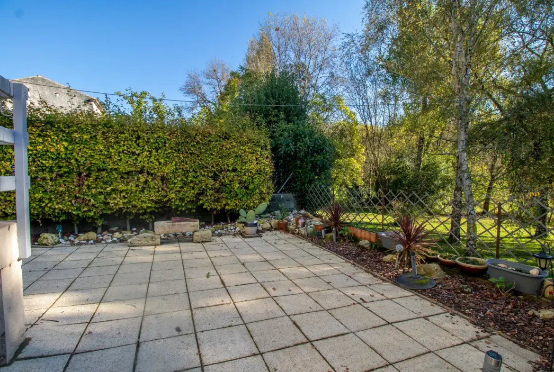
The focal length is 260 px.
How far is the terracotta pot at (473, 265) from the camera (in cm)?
290.2
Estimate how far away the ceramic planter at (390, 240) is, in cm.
378.3
